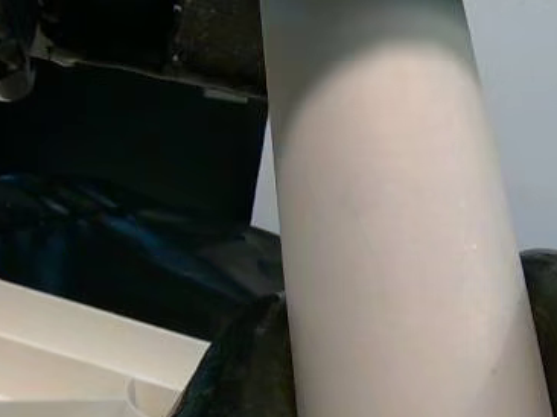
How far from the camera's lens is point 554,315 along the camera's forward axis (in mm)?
70

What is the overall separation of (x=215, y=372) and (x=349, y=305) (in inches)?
0.69

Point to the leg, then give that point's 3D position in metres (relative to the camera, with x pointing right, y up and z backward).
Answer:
(401, 323), at (0.014, -0.013, -0.070)

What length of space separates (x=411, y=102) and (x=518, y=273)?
0.026 meters

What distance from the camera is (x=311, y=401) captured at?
0.238 feet

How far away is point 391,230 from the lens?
0.074 meters

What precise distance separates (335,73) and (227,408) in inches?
1.68

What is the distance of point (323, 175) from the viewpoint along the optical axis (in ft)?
0.255

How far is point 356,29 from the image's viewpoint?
7.9cm

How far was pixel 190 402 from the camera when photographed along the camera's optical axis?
0.071 metres

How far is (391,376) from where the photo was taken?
68mm

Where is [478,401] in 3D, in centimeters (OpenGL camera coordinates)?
(2.2, -2.1, -6.6)

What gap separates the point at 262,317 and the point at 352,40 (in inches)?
1.50

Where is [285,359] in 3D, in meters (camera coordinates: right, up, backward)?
(0.001, -0.019, -0.076)

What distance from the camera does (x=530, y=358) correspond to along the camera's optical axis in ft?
0.230
